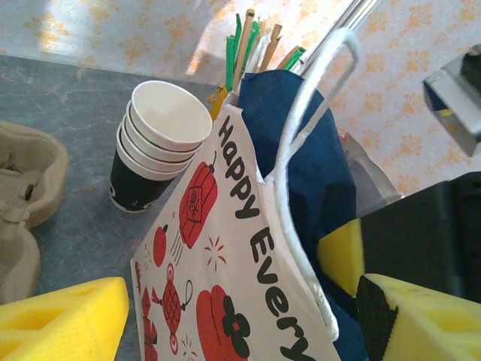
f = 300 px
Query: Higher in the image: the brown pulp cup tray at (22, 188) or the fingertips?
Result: The brown pulp cup tray at (22, 188) is higher in the image.
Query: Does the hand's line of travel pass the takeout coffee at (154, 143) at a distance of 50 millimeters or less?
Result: nope
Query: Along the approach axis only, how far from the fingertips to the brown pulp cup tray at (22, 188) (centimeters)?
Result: Still 20.4 centimeters.
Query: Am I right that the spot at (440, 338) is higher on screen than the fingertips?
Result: Nope.
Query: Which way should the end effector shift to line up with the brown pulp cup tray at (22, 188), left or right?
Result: From what I can see, left.
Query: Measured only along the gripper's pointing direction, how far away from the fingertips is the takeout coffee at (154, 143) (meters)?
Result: Still 0.200 meters.
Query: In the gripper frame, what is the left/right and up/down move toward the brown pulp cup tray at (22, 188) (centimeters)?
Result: The gripper should go 23.2 centimeters to the left and 7.0 centimeters down.
